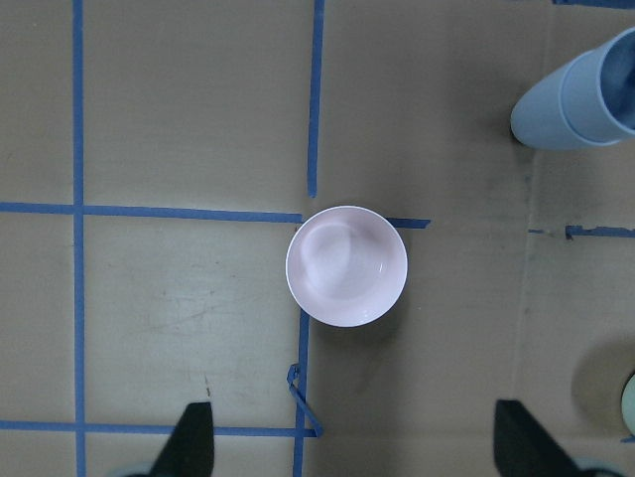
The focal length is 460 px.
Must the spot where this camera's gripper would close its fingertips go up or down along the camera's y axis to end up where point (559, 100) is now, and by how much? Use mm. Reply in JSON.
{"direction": "up", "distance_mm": 170}

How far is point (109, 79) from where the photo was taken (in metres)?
0.458

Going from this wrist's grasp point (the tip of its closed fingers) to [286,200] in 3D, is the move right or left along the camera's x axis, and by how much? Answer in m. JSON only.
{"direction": "left", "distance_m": 0.049}

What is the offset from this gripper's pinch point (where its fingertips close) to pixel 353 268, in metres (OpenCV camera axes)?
(0.022, -0.025, 0.328)

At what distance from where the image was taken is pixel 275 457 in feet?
1.678

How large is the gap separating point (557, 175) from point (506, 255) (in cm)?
10.1

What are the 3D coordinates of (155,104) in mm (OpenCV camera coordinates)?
(-168, -134, 463)

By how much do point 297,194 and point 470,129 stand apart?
0.636ft

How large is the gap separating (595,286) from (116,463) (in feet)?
1.849

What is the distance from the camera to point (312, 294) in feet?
1.567

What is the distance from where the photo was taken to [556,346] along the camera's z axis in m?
0.511

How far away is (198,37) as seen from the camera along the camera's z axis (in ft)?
1.502

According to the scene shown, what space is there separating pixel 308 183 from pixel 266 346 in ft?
0.593

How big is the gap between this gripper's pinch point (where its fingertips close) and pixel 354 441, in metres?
0.392

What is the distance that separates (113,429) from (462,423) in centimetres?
38.6

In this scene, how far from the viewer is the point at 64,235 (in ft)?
1.554

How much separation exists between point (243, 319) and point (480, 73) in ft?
1.175

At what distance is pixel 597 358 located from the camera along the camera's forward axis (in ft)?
1.690

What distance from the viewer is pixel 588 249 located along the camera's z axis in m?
0.501

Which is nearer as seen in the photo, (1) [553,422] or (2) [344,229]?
(2) [344,229]

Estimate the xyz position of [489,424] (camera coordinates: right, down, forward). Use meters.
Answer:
(0.190, 0.211, 0.518)

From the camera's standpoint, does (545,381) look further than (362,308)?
Yes

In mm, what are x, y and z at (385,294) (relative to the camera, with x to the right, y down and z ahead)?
(65, 58, 466)

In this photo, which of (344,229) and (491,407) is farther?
(491,407)

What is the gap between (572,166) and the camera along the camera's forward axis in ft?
1.607
